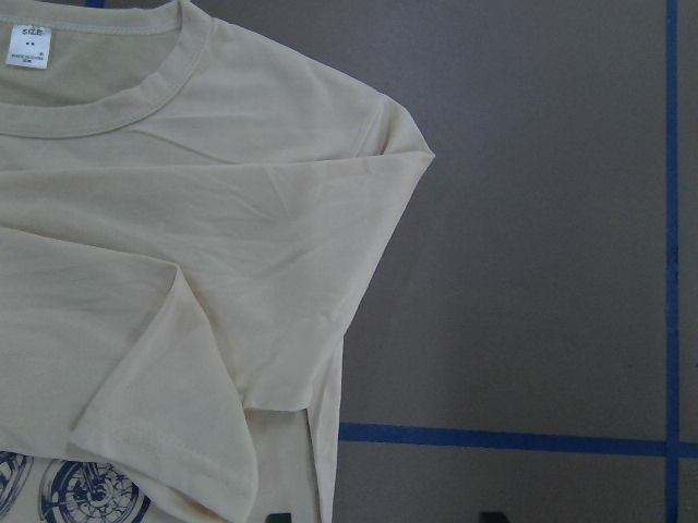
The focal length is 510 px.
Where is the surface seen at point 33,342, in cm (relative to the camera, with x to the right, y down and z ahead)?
(-16.5, 4.1, 26.4)

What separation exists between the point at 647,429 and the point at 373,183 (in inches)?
9.51

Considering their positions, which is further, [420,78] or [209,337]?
[420,78]

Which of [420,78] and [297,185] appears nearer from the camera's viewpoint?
[297,185]

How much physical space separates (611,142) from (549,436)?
0.208 meters

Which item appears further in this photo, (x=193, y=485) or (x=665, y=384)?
(x=665, y=384)

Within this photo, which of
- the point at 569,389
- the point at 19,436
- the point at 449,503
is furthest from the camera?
the point at 569,389

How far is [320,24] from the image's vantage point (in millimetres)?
325

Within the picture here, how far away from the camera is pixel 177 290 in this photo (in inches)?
11.16

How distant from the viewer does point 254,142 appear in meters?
0.305

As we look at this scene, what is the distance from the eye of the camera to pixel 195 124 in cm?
29.9

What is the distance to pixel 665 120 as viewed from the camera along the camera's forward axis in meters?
0.372

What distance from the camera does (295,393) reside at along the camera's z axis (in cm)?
28.8

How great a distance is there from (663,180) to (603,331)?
0.123 meters

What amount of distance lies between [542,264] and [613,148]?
0.104 meters

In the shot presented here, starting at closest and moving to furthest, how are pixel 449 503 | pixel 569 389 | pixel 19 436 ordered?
pixel 19 436
pixel 449 503
pixel 569 389

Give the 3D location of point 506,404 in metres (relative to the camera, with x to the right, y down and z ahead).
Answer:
(0.097, 0.087, 0.315)

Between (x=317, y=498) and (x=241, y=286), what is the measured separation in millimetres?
127

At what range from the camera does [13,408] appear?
0.257 metres

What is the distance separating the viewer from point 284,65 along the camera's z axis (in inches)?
12.44

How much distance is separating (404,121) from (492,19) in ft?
0.346

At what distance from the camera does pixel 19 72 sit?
0.925 feet

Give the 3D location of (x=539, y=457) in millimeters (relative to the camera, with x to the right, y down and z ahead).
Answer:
(118, 119, 314)
